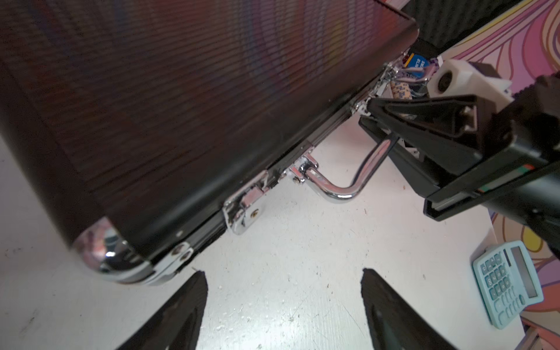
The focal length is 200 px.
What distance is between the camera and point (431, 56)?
42.4 cm

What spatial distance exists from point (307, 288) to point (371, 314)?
0.150 meters

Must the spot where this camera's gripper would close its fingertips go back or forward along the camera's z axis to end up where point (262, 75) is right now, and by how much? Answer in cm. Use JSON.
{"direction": "forward", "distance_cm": 2.0}

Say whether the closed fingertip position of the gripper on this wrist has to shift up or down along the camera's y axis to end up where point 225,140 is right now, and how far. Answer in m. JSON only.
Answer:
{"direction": "up", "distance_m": 0.064}

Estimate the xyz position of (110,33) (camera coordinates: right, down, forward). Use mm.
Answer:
(-83, -64, 95)

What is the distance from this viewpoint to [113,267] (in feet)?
0.209

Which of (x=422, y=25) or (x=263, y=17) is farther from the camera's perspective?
(x=422, y=25)

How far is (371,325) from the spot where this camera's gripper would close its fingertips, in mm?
43

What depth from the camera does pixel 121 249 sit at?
6.5 centimetres

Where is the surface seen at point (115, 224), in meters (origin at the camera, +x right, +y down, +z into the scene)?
(-0.055, 0.016, 0.066)

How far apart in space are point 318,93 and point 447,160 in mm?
103

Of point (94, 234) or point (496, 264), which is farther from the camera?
point (496, 264)

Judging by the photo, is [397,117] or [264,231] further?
[264,231]

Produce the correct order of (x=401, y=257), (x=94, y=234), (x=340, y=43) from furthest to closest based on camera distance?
(x=401, y=257)
(x=340, y=43)
(x=94, y=234)

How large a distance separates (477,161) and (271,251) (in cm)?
18.3

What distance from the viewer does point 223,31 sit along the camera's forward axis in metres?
0.120

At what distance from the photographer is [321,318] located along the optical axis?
8.70 inches

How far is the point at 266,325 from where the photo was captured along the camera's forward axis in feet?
0.634

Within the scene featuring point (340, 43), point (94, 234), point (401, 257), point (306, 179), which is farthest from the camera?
point (401, 257)

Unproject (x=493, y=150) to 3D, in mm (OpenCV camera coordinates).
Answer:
(137, -13, 126)

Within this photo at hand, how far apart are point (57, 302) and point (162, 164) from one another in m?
0.150

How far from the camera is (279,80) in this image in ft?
0.385

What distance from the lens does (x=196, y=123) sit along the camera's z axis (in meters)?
0.090

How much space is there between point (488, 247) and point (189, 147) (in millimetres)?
613

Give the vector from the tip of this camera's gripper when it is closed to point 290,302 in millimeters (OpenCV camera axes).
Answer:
(11, 80, 114)

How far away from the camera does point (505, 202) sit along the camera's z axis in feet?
0.452

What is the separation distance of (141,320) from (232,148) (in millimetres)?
159
